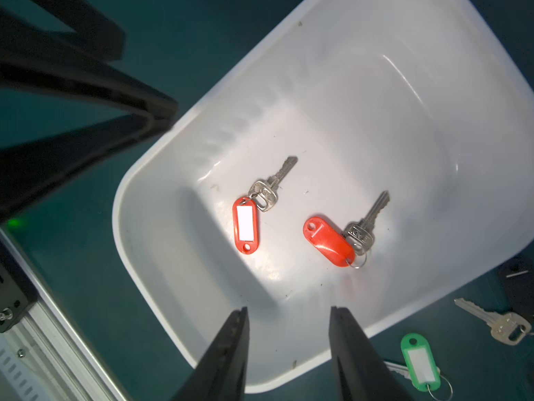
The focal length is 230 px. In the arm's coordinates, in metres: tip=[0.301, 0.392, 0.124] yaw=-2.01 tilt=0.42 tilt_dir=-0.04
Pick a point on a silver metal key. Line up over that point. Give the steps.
Silver metal key: pixel (262, 190)
Going straight down, the gripper lands at: (311, 250)
Error right in the image ≈ -0.044 m
Error up in the image ≈ 0.048 m
Image right, in the arm's axes = (cos(yaw), sin(yaw)) = (cos(-2.01), sin(-2.01)) = (-0.425, -0.905)
Image up, in the arm's axes = (-sin(yaw), cos(yaw)) = (0.905, -0.425)
Move = error right × image right + error up × image up = -0.044 × (-0.425, -0.905) + 0.048 × (0.905, -0.425) = (0.062, 0.019) m
New position = tip + move = (0.301, 0.392) + (0.062, 0.019) = (0.363, 0.411) m
Length of the move = √(0.062² + 0.019²) = 0.065 m
Lined up already (within 0.02 m)? 0.065 ≥ 0.02, so no
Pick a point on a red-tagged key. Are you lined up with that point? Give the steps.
Red-tagged key: pixel (329, 242)
Going straight down, the gripper lands at: (311, 250)
Error right in the image ≈ 0.015 m
Error up in the image ≈ 0.009 m
Image right, in the arm's axes = (cos(yaw), sin(yaw)) = (cos(-2.01), sin(-2.01)) = (-0.425, -0.905)
Image up, in the arm's axes = (-sin(yaw), cos(yaw)) = (0.905, -0.425)
Move = error right × image right + error up × image up = 0.015 × (-0.425, -0.905) + 0.009 × (0.905, -0.425) = (0.002, -0.017) m
New position = tip + move = (0.301, 0.392) + (0.002, -0.017) = (0.303, 0.375) m
Length of the move = √(0.002² + (-0.017)²) = 0.017 m
Lined up (within 0.02 m)? 0.017 < 0.02, so yes
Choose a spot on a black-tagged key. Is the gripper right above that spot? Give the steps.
Black-tagged key: pixel (517, 273)
Going straight down, the gripper lands at: (311, 250)
Error right in the image ≈ 0.155 m
Error up in the image ≈ -0.008 m
Image right, in the arm's axes = (cos(yaw), sin(yaw)) = (cos(-2.01), sin(-2.01)) = (-0.425, -0.905)
Image up, in the arm's axes = (-sin(yaw), cos(yaw)) = (0.905, -0.425)
Move = error right × image right + error up × image up = 0.155 × (-0.425, -0.905) + (-0.008) × (0.905, -0.425) = (-0.073, -0.137) m
New position = tip + move = (0.301, 0.392) + (-0.073, -0.137) = (0.228, 0.255) m
Length of the move = √((-0.073)² + (-0.137)²) = 0.155 m
Lined up (within 0.02 m)? 0.155 ≥ 0.02, so no
